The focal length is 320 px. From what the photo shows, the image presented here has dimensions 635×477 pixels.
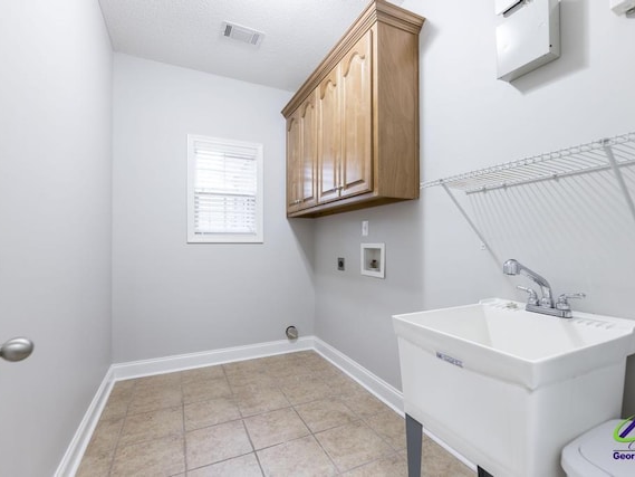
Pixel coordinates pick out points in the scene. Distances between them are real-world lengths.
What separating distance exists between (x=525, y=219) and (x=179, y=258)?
2652mm

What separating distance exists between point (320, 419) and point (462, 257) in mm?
1341

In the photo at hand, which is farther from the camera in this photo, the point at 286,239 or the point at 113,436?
the point at 286,239

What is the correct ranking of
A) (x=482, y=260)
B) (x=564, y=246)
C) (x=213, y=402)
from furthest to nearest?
(x=213, y=402)
(x=482, y=260)
(x=564, y=246)

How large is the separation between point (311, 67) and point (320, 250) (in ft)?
5.68

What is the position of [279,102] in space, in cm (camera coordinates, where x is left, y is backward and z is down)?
(39, -326, -140)

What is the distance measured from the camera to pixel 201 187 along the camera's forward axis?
2.98 metres

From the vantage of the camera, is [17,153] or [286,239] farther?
[286,239]

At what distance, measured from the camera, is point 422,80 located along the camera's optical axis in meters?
1.90

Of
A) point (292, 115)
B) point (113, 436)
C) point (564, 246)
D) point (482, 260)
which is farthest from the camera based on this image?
point (292, 115)

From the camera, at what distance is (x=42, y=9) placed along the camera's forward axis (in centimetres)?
127

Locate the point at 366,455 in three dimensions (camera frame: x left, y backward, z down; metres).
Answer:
(-0.26, -1.68, 1.15)

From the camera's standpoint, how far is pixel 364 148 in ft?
6.15

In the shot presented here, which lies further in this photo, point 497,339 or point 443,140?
point 443,140

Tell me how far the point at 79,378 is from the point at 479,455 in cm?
199

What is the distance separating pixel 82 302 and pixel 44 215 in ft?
2.40

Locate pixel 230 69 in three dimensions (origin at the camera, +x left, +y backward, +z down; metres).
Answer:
(0.79, -2.91, -1.54)

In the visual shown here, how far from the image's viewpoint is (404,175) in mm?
1871

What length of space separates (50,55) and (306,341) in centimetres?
292

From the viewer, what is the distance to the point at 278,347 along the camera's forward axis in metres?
3.22

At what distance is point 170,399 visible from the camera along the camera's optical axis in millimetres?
2325

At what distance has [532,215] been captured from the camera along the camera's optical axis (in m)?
1.33

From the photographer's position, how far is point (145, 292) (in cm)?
277
